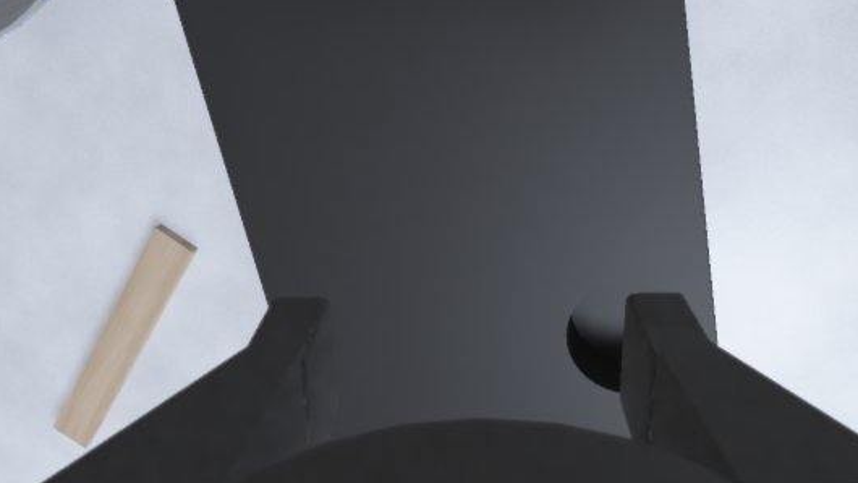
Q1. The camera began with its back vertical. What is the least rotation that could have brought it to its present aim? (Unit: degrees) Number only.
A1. 63

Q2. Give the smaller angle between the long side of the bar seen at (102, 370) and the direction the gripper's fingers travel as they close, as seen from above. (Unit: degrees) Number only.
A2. 56

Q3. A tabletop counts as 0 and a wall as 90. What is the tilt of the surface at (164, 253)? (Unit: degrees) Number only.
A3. 0

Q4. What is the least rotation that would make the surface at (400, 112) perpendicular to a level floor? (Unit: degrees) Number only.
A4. 90

